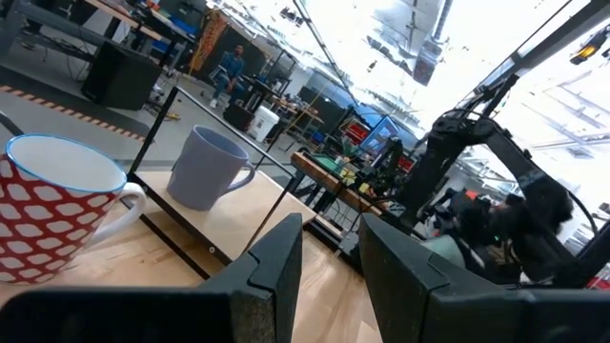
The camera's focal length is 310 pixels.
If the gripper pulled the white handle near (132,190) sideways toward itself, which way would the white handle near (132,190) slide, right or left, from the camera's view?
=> Right
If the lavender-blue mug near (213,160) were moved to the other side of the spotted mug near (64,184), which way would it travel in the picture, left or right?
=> Left
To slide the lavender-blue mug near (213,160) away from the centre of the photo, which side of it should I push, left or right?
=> Right
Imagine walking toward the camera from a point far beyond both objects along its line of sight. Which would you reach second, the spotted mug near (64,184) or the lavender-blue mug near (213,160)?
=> The spotted mug
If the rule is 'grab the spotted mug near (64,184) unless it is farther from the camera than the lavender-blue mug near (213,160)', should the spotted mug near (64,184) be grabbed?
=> Yes
